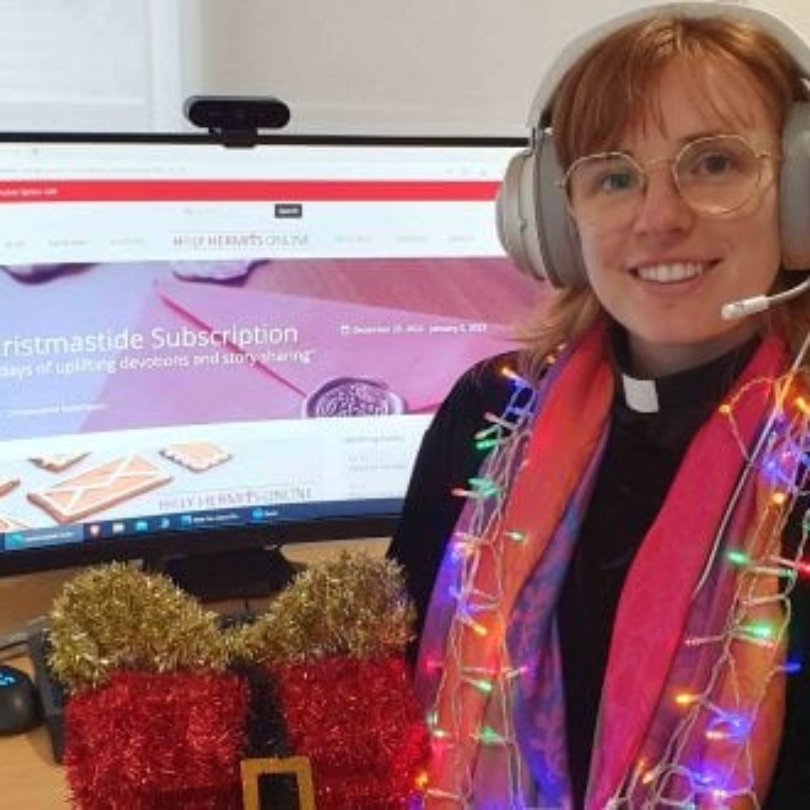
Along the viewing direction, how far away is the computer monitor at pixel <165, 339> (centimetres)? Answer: 159.3
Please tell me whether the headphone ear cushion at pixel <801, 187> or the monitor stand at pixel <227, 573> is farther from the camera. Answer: monitor stand
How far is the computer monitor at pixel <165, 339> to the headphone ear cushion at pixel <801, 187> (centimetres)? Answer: 57.2
